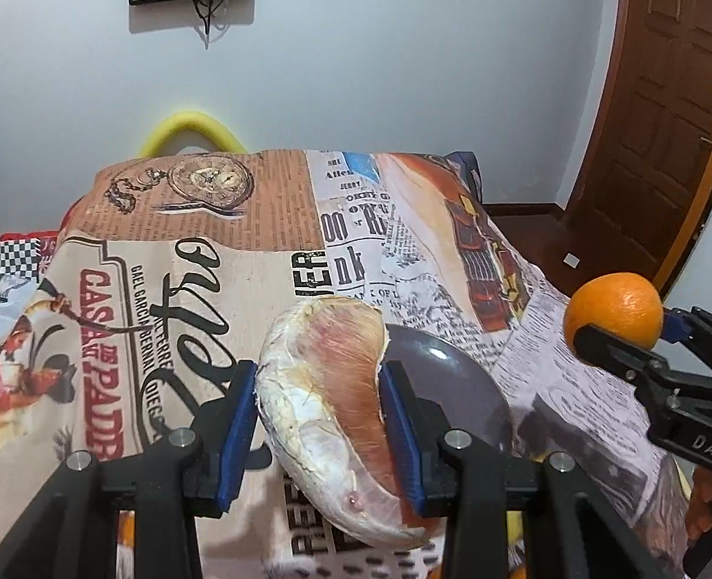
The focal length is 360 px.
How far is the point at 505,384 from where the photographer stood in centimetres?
31.8

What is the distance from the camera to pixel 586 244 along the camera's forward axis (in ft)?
6.132

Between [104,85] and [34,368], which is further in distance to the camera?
[104,85]

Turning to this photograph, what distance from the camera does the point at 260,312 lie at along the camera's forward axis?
1.145 feet

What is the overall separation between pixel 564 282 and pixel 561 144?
867mm

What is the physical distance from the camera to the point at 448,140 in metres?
1.478

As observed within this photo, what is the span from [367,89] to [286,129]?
1.133 ft

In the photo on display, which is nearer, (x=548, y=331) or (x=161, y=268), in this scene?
(x=161, y=268)

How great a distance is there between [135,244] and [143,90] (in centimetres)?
91.5

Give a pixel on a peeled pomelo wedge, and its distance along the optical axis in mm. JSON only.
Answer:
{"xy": [328, 417], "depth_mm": 98}

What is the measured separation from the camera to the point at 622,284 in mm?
150

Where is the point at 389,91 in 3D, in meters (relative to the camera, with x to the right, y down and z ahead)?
(0.143, -0.760, 1.234)

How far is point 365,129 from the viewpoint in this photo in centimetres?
131.1

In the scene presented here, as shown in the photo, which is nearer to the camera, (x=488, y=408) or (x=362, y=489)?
(x=362, y=489)

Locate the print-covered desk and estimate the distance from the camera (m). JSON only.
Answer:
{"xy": [217, 230], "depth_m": 0.410}

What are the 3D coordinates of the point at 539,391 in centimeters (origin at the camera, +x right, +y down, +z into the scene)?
(18.3, 10.1, 31.3)

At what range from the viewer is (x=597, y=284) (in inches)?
6.26

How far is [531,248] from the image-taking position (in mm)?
1722

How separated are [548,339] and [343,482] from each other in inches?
14.13
